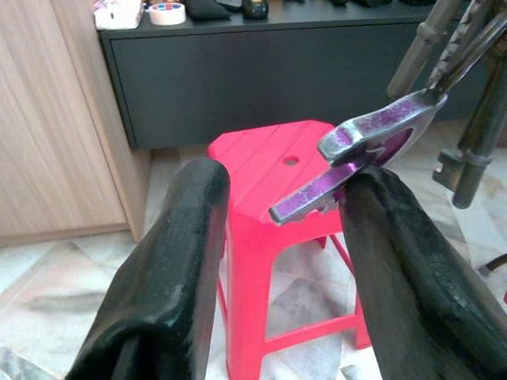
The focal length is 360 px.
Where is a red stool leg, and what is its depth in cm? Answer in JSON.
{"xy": [249, 268], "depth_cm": 58.2}
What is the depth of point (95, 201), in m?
0.953
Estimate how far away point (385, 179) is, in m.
0.084
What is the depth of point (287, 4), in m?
1.068
